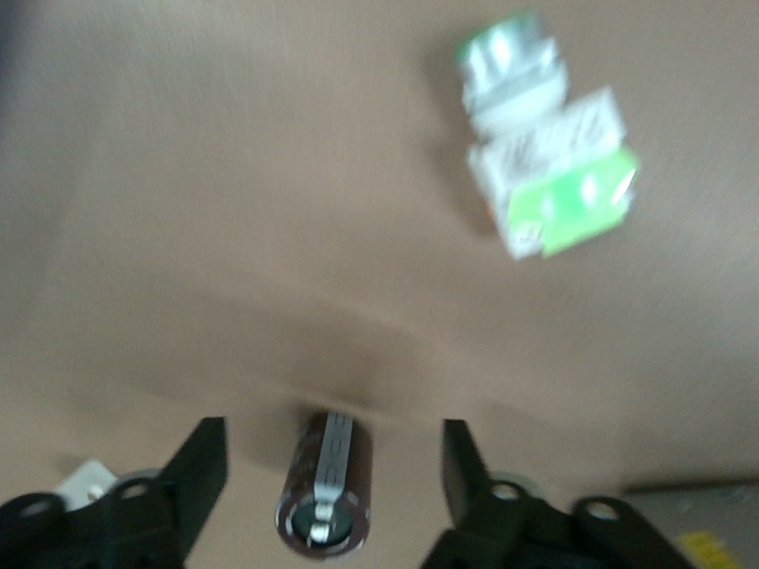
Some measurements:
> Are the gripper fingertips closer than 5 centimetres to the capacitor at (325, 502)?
Yes
